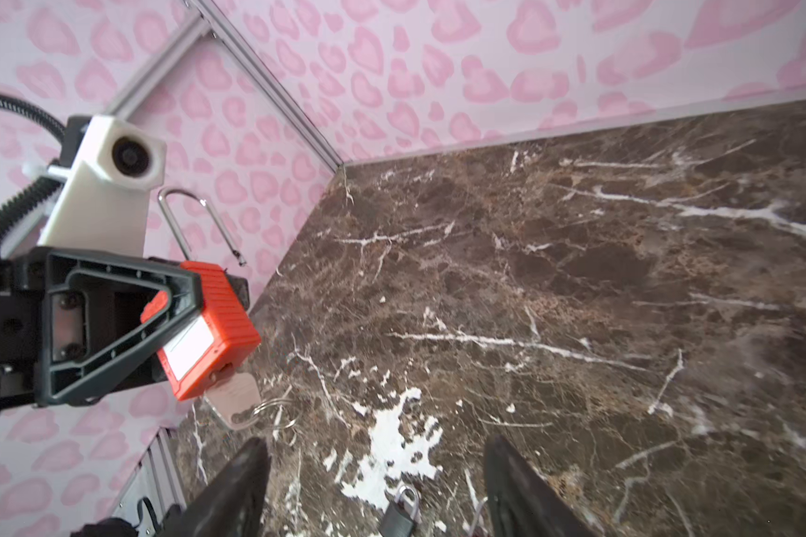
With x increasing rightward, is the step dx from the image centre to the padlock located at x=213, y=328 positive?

no

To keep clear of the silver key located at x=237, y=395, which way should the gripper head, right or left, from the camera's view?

right

